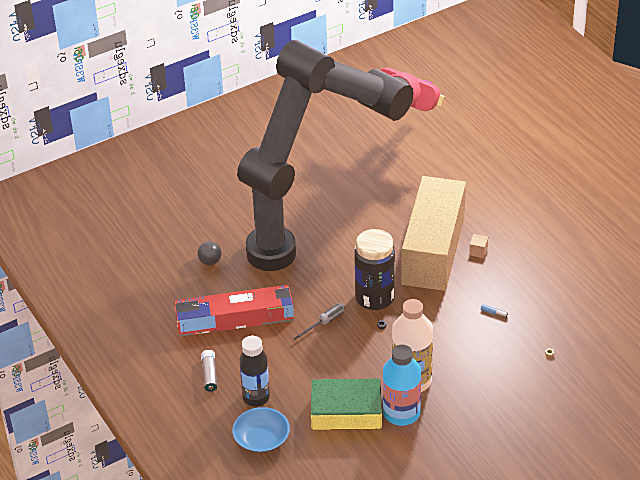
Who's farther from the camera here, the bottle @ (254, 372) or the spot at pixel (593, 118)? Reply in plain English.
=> Of the bottle @ (254, 372) and the spot at pixel (593, 118), the one with the larger depth is the spot at pixel (593, 118).
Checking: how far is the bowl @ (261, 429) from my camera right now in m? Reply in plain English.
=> The range from the camera to the bowl @ (261, 429) is 2.58 m.
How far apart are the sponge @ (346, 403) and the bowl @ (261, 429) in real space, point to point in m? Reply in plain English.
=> From the sponge @ (346, 403) to the bowl @ (261, 429) it is 0.13 m.
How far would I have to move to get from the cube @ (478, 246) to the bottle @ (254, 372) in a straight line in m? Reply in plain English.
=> Taking depth into account, the cube @ (478, 246) and the bottle @ (254, 372) are 0.48 m apart.
